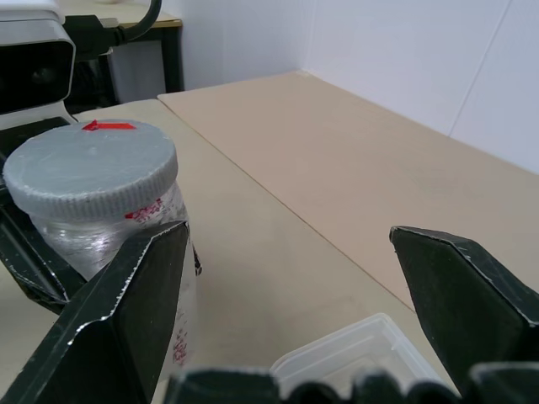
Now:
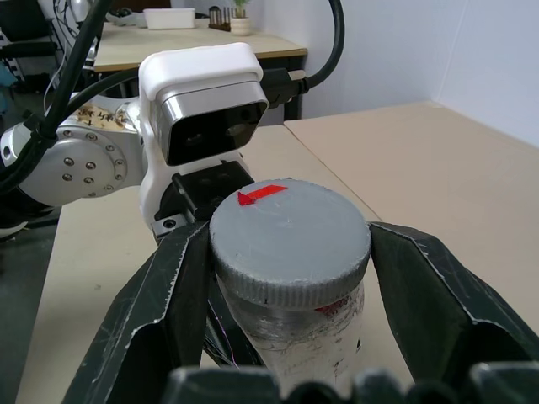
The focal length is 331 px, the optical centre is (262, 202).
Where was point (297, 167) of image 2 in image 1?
[173, 140]
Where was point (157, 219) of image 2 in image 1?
out of view
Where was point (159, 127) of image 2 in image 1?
out of view
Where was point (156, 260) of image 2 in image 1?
on the gripper
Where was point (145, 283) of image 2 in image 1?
on the gripper
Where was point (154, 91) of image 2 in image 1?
out of view
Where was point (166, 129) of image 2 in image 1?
out of view
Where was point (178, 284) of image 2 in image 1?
on the gripper
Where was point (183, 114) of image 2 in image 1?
out of view
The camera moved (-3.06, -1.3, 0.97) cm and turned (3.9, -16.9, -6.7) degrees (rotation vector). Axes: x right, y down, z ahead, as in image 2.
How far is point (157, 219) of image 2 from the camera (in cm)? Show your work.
In image 1: out of view, so can't triangulate
Depth ≈ 18.7 cm
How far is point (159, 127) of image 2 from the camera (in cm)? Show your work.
In image 1: out of view, so can't triangulate
Depth ≈ 13.7 cm
